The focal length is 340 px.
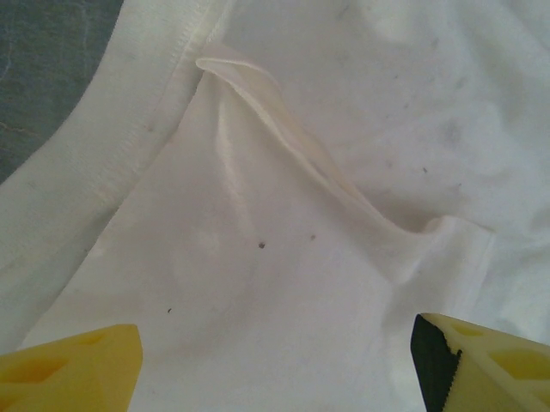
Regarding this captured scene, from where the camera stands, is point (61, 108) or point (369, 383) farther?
point (369, 383)

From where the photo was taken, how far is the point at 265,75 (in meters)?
0.127

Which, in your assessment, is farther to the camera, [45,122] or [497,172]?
[497,172]

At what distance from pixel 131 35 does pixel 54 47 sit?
0.024 metres

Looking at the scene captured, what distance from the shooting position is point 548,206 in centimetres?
17.7

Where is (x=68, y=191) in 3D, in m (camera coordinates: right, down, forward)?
(-0.072, -0.005, 0.119)

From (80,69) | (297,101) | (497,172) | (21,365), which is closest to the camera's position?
(21,365)

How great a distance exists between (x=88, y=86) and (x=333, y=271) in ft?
0.396

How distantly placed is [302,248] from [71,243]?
0.090 m

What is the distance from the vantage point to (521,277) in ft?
0.602

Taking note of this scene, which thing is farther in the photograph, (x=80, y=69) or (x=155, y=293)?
(x=155, y=293)

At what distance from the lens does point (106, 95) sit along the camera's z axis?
115 millimetres

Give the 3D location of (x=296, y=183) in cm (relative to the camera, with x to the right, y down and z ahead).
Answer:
(1.1, -1.0, 13.9)

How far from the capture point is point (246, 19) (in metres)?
0.121

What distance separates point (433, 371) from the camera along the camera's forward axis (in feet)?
0.264

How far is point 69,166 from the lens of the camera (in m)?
0.117

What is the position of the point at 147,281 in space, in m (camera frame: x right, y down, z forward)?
(-0.049, 0.029, 0.133)

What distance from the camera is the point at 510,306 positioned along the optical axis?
0.612 ft

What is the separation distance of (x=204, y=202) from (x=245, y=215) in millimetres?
17

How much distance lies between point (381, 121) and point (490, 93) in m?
0.056

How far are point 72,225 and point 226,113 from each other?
6.9 cm

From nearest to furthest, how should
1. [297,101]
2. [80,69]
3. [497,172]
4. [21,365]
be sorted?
[21,365] → [80,69] → [297,101] → [497,172]

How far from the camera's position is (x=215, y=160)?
129 mm
